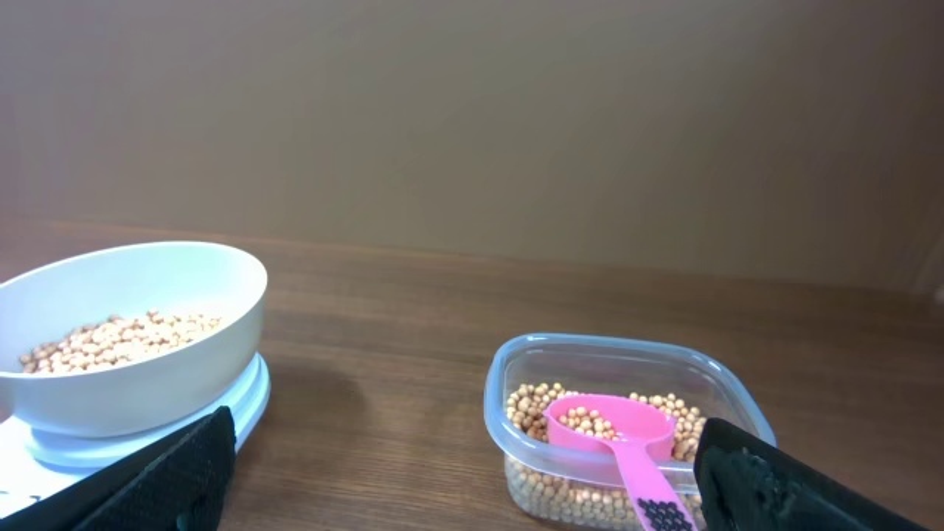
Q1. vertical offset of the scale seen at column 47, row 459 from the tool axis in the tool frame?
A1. Move 14.3cm down.

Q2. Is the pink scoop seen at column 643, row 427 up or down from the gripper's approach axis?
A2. Go down.

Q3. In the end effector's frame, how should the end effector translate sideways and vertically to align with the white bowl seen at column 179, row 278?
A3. Move 22.9cm left and 9.4cm down.

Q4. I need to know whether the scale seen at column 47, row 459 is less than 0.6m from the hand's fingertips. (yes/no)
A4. yes

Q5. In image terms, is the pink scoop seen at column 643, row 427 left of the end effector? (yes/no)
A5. no

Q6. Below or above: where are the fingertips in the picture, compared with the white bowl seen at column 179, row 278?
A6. In the picture, the fingertips are below the white bowl seen at column 179, row 278.

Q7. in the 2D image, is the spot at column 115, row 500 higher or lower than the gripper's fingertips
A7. In the 2D image, the spot at column 115, row 500 appears lower than the gripper's fingertips.

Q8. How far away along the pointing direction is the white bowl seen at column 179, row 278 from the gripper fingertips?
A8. Something like 26.4cm.

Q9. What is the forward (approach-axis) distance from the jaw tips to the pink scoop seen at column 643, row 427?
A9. Roughly 16.2cm.

